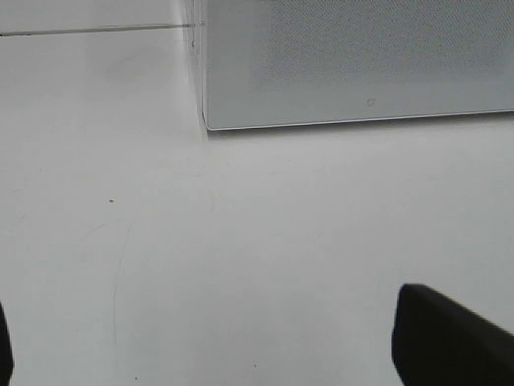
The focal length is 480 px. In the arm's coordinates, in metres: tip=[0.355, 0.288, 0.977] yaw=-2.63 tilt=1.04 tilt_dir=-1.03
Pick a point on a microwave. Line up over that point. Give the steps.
Microwave: pixel (362, 60)
Spot straight below the gripper: below the image
Error right in the image ≈ 0.154 m
Error up in the image ≈ 0.376 m
Image right, in the arm's axes = (cos(yaw), sin(yaw)) = (cos(-2.63), sin(-2.63)) = (-0.872, -0.490)
Image up, in the arm's axes = (-sin(yaw), cos(yaw)) = (0.490, -0.872)
Move = error right · image right + error up · image up = 0.154 · (-0.872, -0.490) + 0.376 · (0.490, -0.872) = (0.050, -0.403) m
Target = tip + move = (0.355, 0.288) + (0.050, -0.403) = (0.405, -0.115) m
Distance to move = √(0.050² + (-0.403)²) = 0.406 m
Already lined up (within 0.02 m)? 0.406 ≥ 0.02, so no
